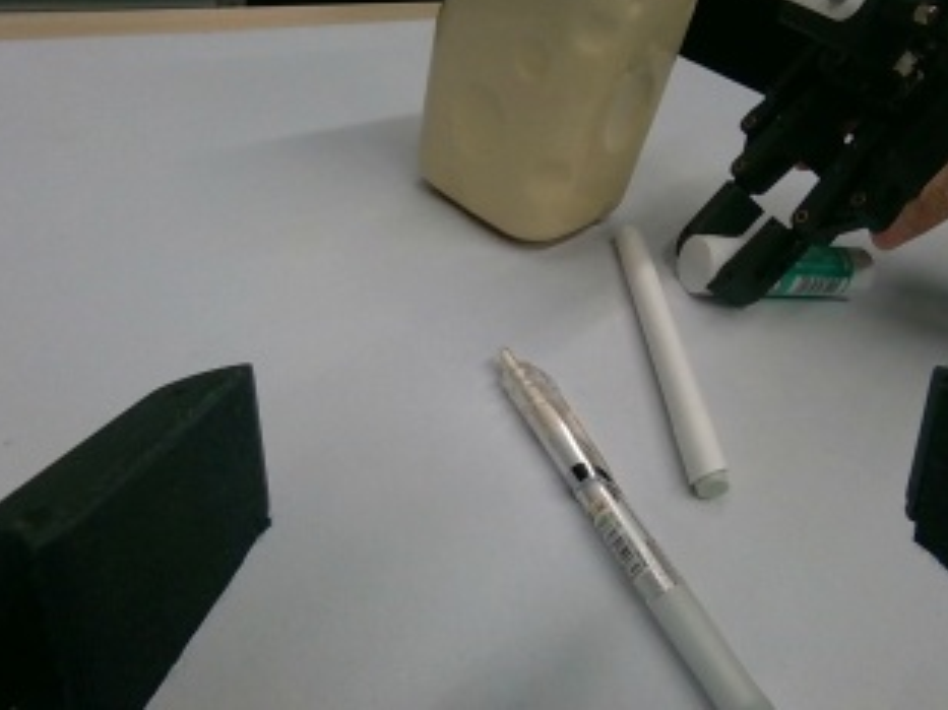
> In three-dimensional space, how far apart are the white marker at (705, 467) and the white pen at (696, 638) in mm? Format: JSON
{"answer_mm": 56}
